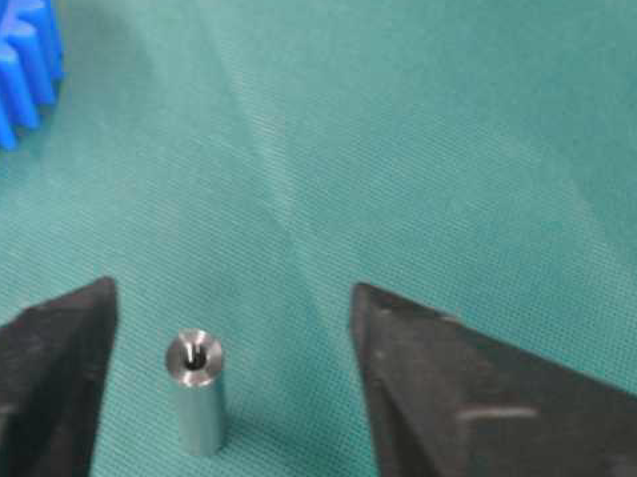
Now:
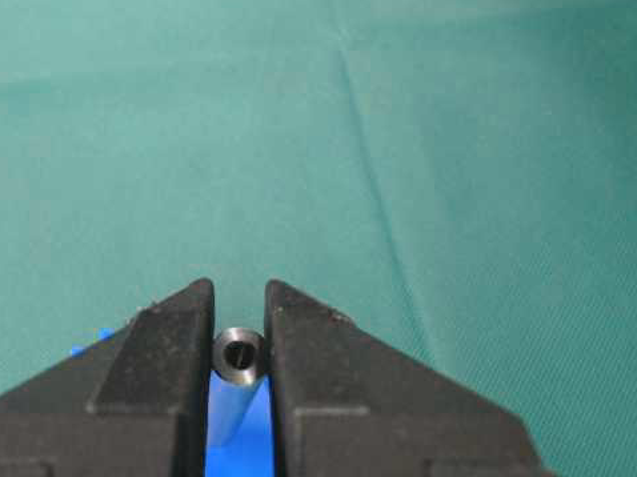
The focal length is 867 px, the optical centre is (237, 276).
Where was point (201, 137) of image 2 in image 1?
out of view
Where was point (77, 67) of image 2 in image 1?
out of view
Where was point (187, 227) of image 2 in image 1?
out of view
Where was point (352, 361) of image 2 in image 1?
on the gripper
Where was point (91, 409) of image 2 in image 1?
on the gripper
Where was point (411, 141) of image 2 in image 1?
out of view
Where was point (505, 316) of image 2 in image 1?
out of view
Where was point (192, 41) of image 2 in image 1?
out of view
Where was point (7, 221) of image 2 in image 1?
out of view
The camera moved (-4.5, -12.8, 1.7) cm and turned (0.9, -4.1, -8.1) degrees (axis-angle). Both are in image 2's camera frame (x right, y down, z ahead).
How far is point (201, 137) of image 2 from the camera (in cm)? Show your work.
In image 1: out of view, so can't triangulate
Estimated depth ≈ 31.1 cm
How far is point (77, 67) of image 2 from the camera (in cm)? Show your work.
In image 1: out of view, so can't triangulate
Estimated depth ≈ 32.7 cm
